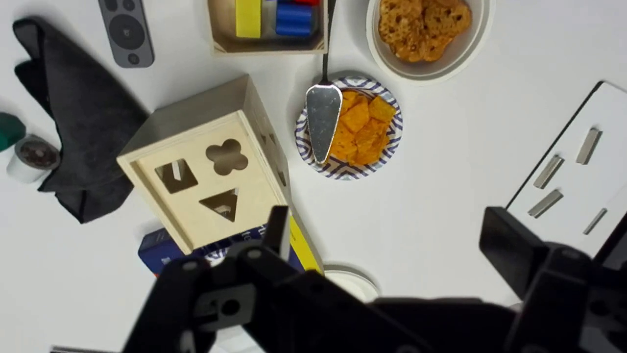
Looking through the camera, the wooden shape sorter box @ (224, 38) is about 0.423m away.
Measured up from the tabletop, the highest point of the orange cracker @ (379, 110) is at 0.044m.
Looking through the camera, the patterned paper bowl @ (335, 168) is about 0.531m away.
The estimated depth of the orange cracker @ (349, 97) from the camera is 0.485m.
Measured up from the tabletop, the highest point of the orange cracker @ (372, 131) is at 0.024m.
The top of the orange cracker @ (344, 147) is 0.019m above the tabletop.
